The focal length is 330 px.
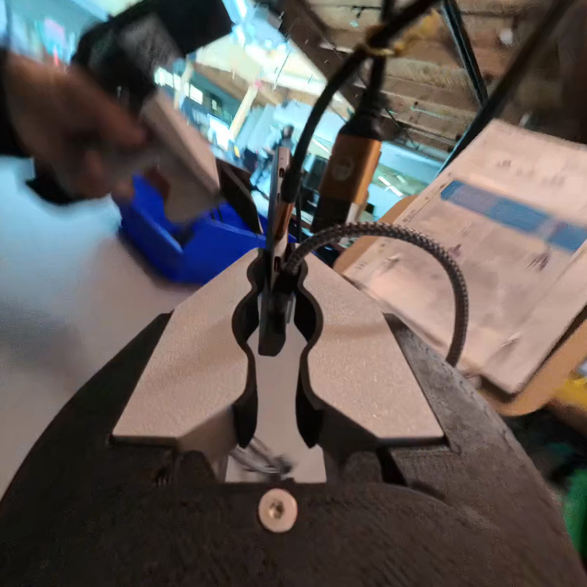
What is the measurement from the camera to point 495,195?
56.4 centimetres

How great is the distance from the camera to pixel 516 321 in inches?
18.42

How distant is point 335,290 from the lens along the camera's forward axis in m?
0.104

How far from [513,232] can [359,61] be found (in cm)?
49.6

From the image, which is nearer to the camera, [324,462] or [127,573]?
[127,573]

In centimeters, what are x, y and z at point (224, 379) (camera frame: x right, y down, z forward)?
(-1.6, 1.9, 7.5)

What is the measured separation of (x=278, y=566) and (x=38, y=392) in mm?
237

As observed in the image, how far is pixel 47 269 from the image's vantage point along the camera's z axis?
325 mm

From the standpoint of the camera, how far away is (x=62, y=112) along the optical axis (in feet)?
0.655

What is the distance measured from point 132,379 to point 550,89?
573.9 centimetres

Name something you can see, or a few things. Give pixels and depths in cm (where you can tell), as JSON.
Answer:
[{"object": "braided cable", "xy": [460, 289]}, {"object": "flat adapter", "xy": [273, 315], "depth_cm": 12.5}]

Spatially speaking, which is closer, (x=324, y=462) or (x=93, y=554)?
(x=93, y=554)

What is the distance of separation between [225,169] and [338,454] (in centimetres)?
20.5

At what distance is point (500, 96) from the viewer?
0.856m

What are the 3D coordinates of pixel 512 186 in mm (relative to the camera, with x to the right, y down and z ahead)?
(361, -179, 564)

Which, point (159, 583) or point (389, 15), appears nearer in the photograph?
point (159, 583)

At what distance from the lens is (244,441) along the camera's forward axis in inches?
3.11

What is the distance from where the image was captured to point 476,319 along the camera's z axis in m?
0.481
